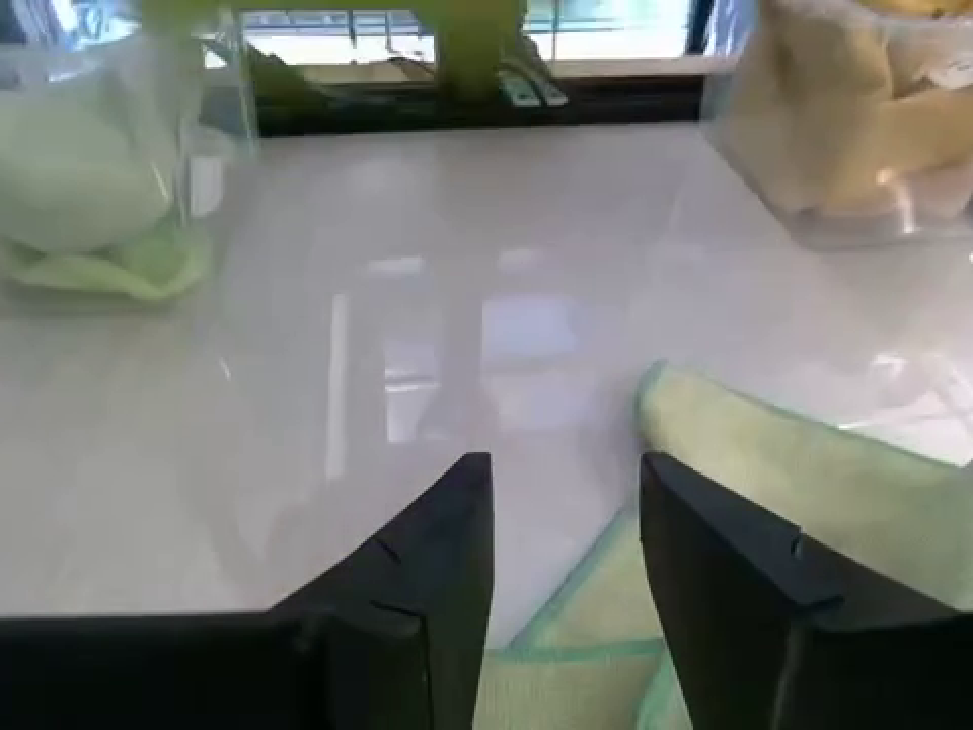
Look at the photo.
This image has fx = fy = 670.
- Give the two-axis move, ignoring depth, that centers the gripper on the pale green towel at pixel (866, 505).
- 134 millimeters right, 89 millimeters down
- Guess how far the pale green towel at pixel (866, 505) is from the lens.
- 266 millimeters
